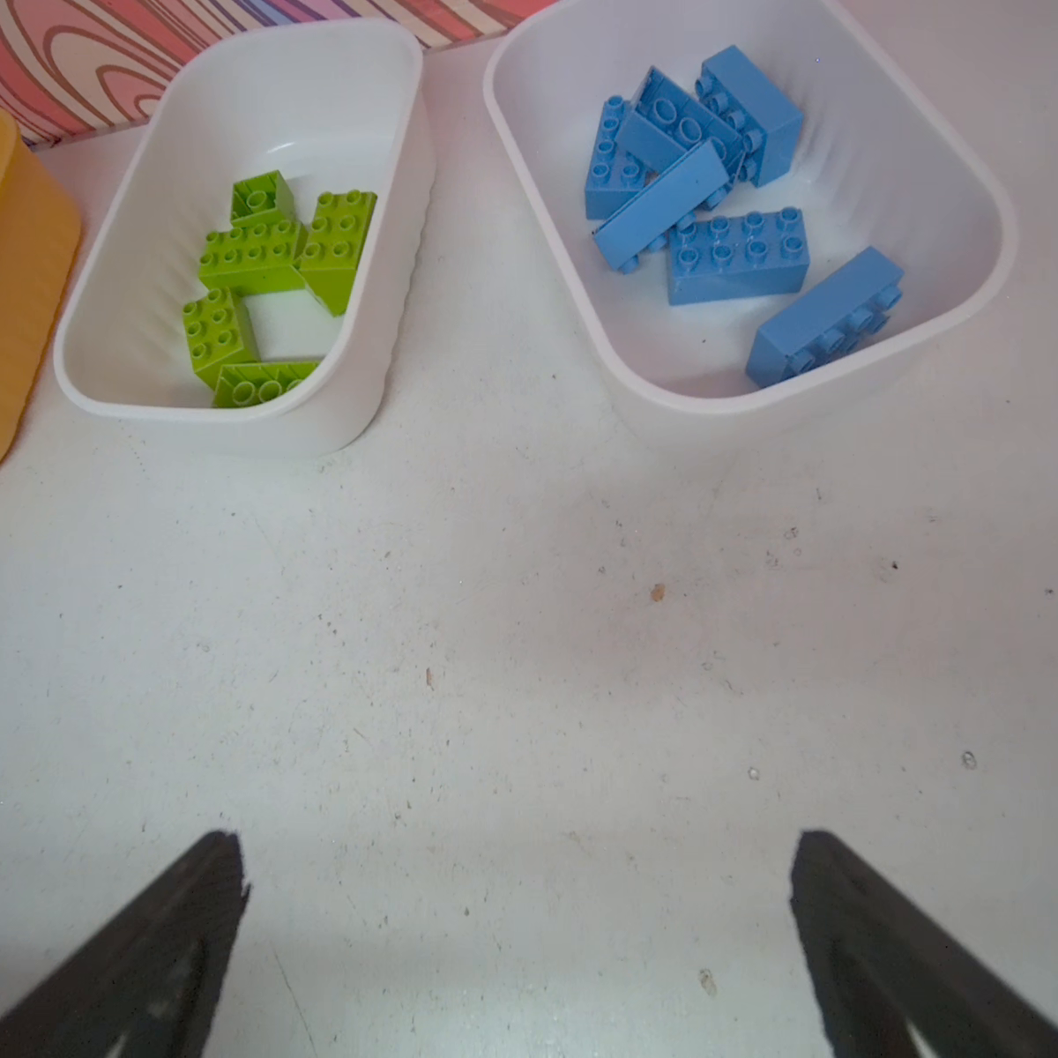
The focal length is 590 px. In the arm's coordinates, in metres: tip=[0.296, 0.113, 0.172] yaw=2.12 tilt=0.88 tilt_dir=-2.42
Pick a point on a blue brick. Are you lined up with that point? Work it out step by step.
Blue brick: pixel (816, 332)
Going straight down, the gripper lands at: (586, 819)
Offset right in the picture ~ 0.112 m
Offset up in the picture ~ 0.179 m
Picture right, in the arm's axes = (cos(yaw), sin(yaw)) = (cos(2.12), sin(2.12)) = (-0.522, 0.853)
Picture up, in the arm's axes = (-sin(yaw), cos(yaw)) = (-0.853, -0.522)
Move = offset right * picture right + offset up * picture up = 0.112 * (-0.522, 0.853) + 0.179 * (-0.853, -0.522) = (-0.211, 0.002) m
New position = tip + move = (0.296, 0.113) + (-0.211, 0.002) = (0.085, 0.115) m
Length of the move = sqrt((-0.211)**2 + 0.002**2) = 0.211 m
Lined up (within 0.02 m)? 0.211 >= 0.02, so no
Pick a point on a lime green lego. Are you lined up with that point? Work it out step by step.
Lime green lego: pixel (328, 258)
Going straight down, the gripper lands at: (586, 819)
Offset right in the picture ~ -0.114 m
Offset up in the picture ~ 0.250 m
Picture right, in the arm's axes = (cos(yaw), sin(yaw)) = (cos(2.12), sin(2.12)) = (-0.522, 0.853)
Picture up, in the arm's axes = (-sin(yaw), cos(yaw)) = (-0.853, -0.522)
Move = offset right * picture right + offset up * picture up = -0.114 * (-0.522, 0.853) + 0.250 * (-0.853, -0.522) = (-0.154, -0.228) m
New position = tip + move = (0.296, 0.113) + (-0.154, -0.228) = (0.142, -0.115) m
Length of the move = sqrt((-0.154)**2 + (-0.228)**2) = 0.275 m
Lined up (within 0.02 m)? 0.275 >= 0.02, so no
